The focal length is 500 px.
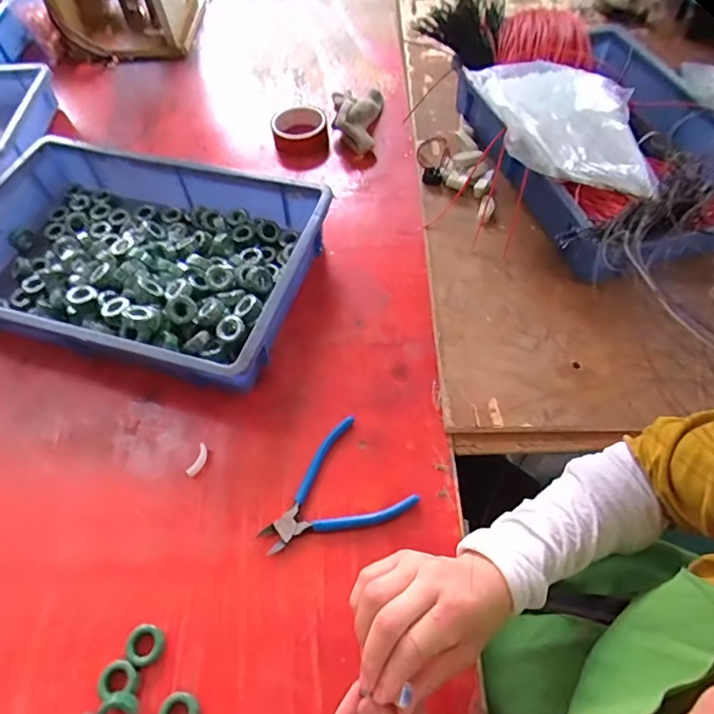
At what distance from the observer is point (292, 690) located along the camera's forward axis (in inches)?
16.09

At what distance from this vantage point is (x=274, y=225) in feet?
2.251

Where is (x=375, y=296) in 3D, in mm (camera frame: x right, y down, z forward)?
(23, -77, 629)

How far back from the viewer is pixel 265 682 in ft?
1.351

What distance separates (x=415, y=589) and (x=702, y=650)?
17.7cm

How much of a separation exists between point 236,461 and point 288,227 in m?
0.332

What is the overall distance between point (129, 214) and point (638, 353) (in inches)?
26.85

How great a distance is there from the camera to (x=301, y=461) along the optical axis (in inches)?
20.34

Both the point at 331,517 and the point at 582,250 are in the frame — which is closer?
the point at 331,517

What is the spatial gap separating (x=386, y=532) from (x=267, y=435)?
162 millimetres

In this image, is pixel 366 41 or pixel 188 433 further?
pixel 366 41

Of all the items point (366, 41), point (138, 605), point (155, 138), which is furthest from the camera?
point (366, 41)

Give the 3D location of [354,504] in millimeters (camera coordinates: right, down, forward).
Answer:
(-3, 146, 493)

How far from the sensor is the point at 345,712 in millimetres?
340

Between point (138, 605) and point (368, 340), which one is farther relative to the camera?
point (368, 340)

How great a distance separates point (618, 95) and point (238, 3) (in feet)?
2.712

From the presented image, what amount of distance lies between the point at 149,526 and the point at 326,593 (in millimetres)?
184

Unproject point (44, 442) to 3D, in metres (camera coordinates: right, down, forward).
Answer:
(-0.335, 0.092, 0.534)

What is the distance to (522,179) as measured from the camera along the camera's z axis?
25.98 inches

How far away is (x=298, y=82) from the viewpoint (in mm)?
885

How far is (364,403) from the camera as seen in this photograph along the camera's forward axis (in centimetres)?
55.1

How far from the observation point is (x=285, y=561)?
0.460 meters

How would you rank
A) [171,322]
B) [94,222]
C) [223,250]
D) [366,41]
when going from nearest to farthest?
[171,322] < [223,250] < [94,222] < [366,41]
